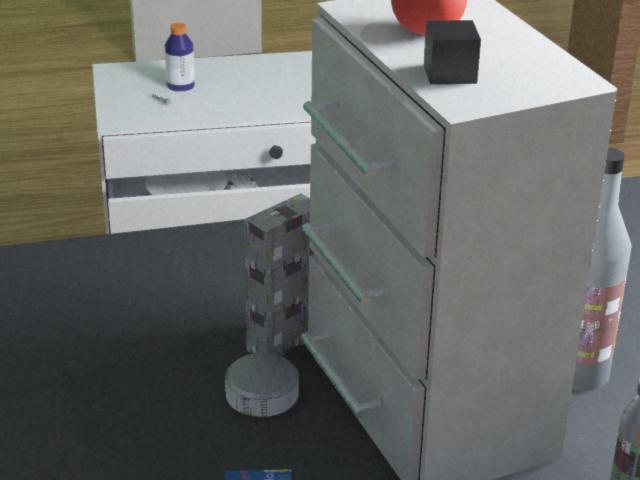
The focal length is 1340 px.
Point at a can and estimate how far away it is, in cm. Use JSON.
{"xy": [261, 385], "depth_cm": 153.9}
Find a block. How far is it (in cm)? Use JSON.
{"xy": [452, 52], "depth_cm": 123.8}
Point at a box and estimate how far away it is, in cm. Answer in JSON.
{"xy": [277, 276], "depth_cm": 157.2}
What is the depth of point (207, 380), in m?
1.601
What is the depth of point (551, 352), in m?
1.398
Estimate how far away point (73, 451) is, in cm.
149.2
